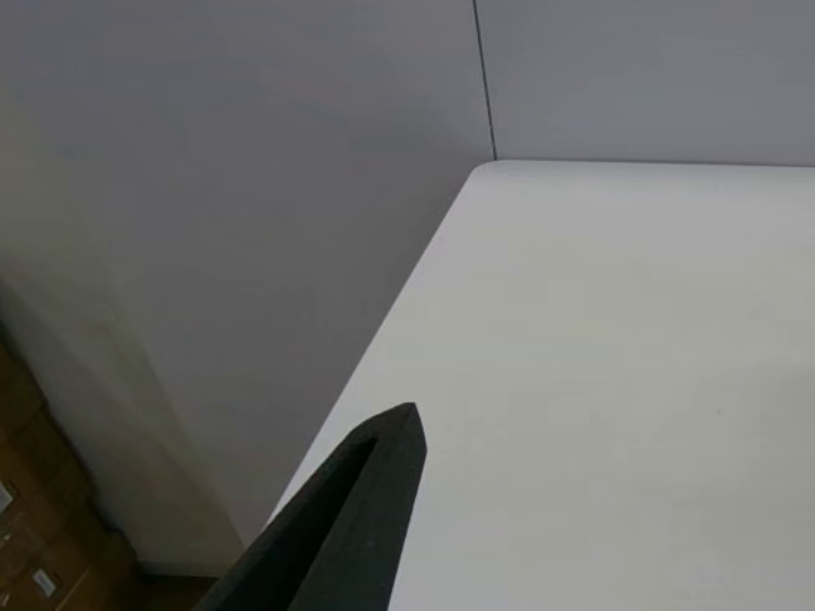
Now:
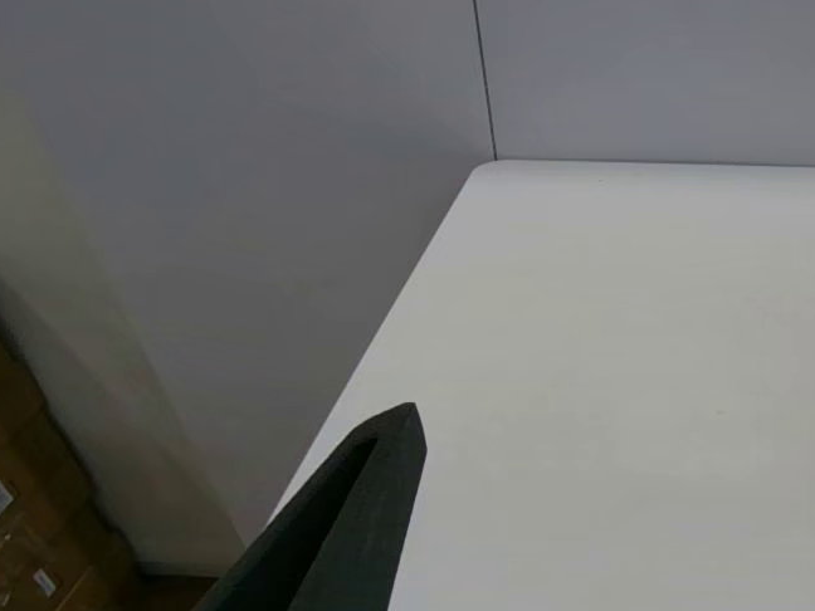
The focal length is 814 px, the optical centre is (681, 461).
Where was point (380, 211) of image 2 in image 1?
[379, 212]
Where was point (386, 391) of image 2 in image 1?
[385, 393]
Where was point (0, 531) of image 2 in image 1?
[0, 531]
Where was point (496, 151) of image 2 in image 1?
[495, 151]
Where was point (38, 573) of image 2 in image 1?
[37, 574]
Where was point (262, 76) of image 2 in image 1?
[261, 76]
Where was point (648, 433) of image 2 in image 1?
[647, 433]
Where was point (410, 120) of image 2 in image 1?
[409, 120]
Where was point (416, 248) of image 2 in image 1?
[415, 248]
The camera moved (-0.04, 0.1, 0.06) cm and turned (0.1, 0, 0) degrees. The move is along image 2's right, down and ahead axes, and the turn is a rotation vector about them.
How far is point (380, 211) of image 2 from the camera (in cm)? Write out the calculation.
In image 1: (379, 212)
Lens distortion: small
Corrected for the turn = (379, 212) rotated by (-0.1, 0, 0) degrees = (379, 214)
Shift in y = 214 - 211 = 3 px, too small to triangulate
Depth by eye ≈ 76.6 cm
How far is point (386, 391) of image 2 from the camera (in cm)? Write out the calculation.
In image 1: (385, 393)
Lens distortion: small
Corrected for the turn = (385, 393) rotated by (-0.1, 0, 0) degrees = (385, 394)
Shift in y = 394 - 391 = 3 px, too small to triangulate
Depth by eye ≈ 46.7 cm
